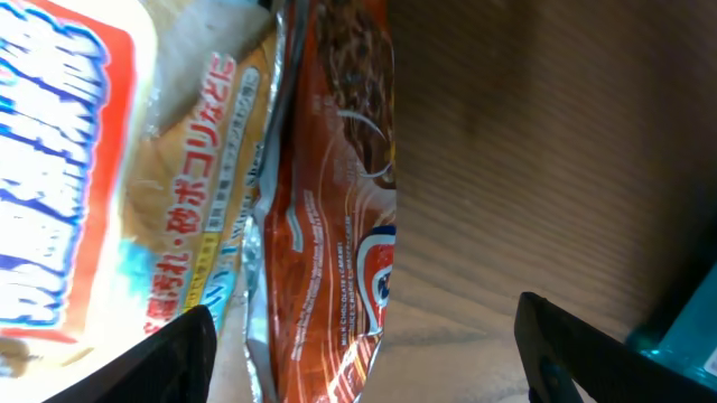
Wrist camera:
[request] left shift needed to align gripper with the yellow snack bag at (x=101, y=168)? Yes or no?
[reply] Yes.
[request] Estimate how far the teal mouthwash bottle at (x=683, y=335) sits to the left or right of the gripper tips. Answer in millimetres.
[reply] Right by 172 mm.
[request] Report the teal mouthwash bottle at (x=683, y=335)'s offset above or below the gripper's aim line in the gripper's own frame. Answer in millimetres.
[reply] Down by 72 mm.
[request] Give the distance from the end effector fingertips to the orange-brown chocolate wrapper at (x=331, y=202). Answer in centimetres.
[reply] Around 3.6 cm.
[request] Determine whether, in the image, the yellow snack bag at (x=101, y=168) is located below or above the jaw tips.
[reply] Above.
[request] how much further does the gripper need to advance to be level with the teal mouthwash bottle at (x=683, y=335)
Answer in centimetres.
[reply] Around 7.2 cm.
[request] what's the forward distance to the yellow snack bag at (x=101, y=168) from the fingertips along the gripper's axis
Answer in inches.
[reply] Around 0.4 in.
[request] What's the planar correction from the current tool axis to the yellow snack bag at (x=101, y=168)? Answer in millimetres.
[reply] Left by 61 mm and up by 42 mm.
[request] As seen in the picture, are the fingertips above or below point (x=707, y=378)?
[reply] Above.
